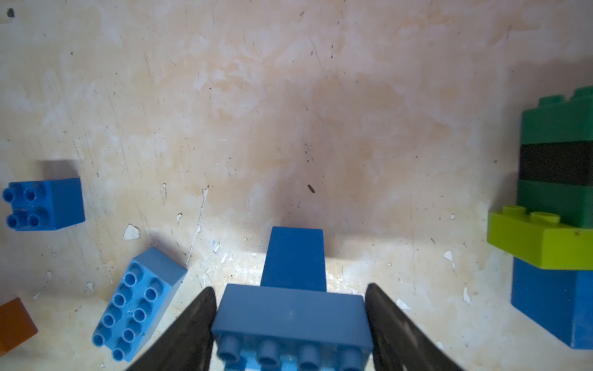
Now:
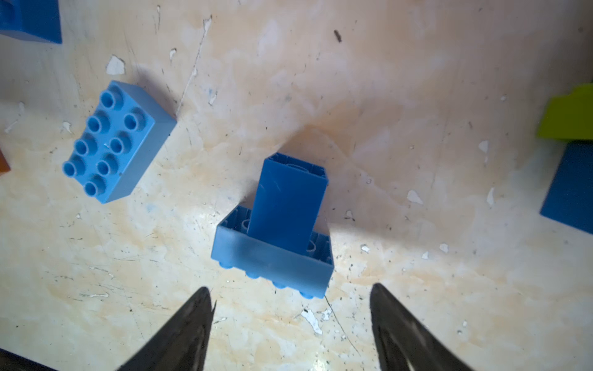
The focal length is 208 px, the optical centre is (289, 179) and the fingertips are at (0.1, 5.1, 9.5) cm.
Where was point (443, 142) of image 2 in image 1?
[415, 256]
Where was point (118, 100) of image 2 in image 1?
[138, 275]
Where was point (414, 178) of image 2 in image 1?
[398, 289]
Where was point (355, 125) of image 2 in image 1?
[339, 253]
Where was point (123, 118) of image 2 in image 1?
[144, 291]
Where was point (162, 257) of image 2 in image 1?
out of view
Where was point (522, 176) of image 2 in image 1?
[487, 275]
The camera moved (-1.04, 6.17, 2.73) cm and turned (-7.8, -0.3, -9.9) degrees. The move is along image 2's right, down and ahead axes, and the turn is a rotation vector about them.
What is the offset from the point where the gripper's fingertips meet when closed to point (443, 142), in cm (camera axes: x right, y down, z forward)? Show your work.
Same point in image 1: (415, 256)
Lens distortion: small
Without the rotation = (415, 256) rotated by (7.8, 0.3, 9.9) degrees = (399, 245)
Shift in y = 245 − 142 = 103 px
Pixels from centre = 245 − 179 = 66 px
Depth = (focal length × move down − pixels from centre × move ahead) / shift = (208 × 6.17 − 66 × 2.73) / 103 = (1283.36 − 180.18) / 103 = 1103.18 / 103 = 10.7 cm
Right of the camera = (x − centre x) × depth / focal length = (443 − 289) × 10.7 / 208 = 7.9 cm
Down from the camera = (y − centre y) × depth / focal length = (142 − 179) × 10.7 / 208 = -1.9 cm
Offset = (right, down, depth) − fingertips = (7.9, -1.9, 10.7) − (0.1, 5.1, 9.5) = (7.8, -7.0, 1.2) cm
Would closing now pinch that exact spot? no
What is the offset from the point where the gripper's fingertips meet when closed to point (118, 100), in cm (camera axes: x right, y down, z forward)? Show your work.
Same point in image 1: (138, 275)
Lens distortion: small, but non-square pixels can throw off triangulation
Depth ≈ 11.2 cm
Right of the camera ≈ -9.2 cm
Down from the camera ≈ -3.9 cm
Offset = (right, down, depth) − fingertips = (-9.2, -3.9, 11.2) − (0.1, 5.1, 9.5) = (-9.3, -9.0, 1.7) cm
Would closing now pinch that exact spot? no
